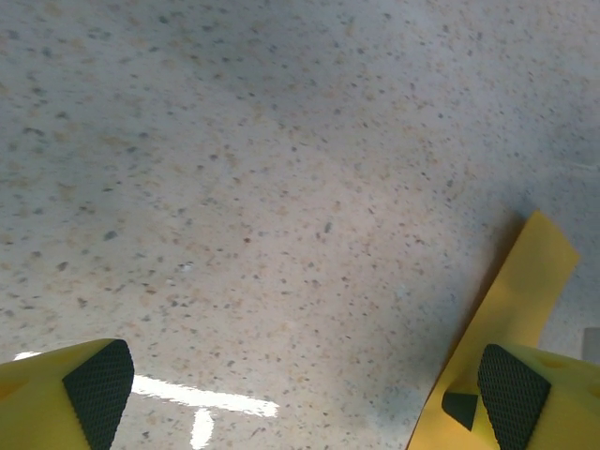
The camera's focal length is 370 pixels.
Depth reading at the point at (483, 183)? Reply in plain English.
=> It's roughly 22.6 centimeters from the lens.
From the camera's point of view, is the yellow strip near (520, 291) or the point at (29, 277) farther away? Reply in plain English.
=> Probably the yellow strip near (520, 291).
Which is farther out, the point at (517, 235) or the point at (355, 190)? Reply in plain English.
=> That would be the point at (517, 235).
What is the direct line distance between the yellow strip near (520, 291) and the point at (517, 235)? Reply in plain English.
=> Straight line: 4.1 centimeters.
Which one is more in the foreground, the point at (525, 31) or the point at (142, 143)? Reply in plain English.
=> Should be the point at (142, 143).
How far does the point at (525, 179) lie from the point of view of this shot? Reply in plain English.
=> The depth is 24.5 centimeters.
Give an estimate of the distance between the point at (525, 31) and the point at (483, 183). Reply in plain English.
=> ~9.6 centimeters
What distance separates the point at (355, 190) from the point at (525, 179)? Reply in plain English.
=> About 14.0 centimeters, straight-line.
